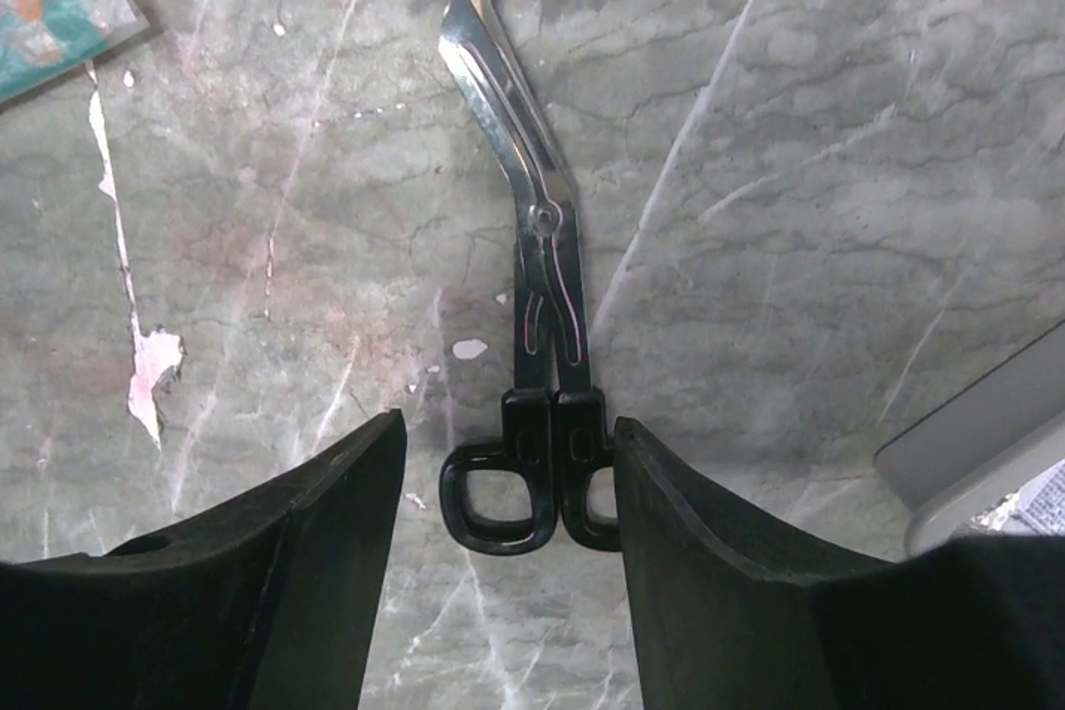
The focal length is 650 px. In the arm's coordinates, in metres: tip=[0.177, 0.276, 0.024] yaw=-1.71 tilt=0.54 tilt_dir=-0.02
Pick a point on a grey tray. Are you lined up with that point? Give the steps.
Grey tray: pixel (997, 419)
Going straight down, the gripper lands at: (512, 405)
Error right in the picture ≈ 0.111 m
Error up in the picture ≈ 0.003 m
Picture right, in the arm's axes = (cos(yaw), sin(yaw)) = (cos(-1.71), sin(-1.71)) = (-0.139, -0.990)
Picture up, in the arm's axes = (-sin(yaw), cos(yaw)) = (0.990, -0.139)
Move = error right · picture right + error up · picture up = 0.111 · (-0.139, -0.990) + 0.003 · (0.990, -0.139) = (-0.012, -0.110) m
Target = tip + move = (0.177, 0.276) + (-0.012, -0.110) = (0.165, 0.166) m
Distance to move = √((-0.012)² + (-0.110)²) = 0.111 m
Lined up (within 0.02 m)? 0.111 ≥ 0.02, so no
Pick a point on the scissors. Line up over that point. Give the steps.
Scissors: pixel (545, 279)
Going straight down, the gripper lands at: (512, 405)
Error right in the picture ≈ 0.009 m
Error up in the picture ≈ 0.032 m
Picture right, in the arm's axes = (cos(yaw), sin(yaw)) = (cos(-1.71), sin(-1.71)) = (-0.139, -0.990)
Picture up, in the arm's axes = (-sin(yaw), cos(yaw)) = (0.990, -0.139)
Move = error right · picture right + error up · picture up = 0.009 · (-0.139, -0.990) + 0.032 · (0.990, -0.139) = (0.030, -0.013) m
Target = tip + move = (0.177, 0.276) + (0.030, -0.013) = (0.207, 0.263) m
Distance to move = √(0.030² + (-0.013)²) = 0.033 m
Lined up before the move (within 0.02 m)? 0.033 ≥ 0.02, so no
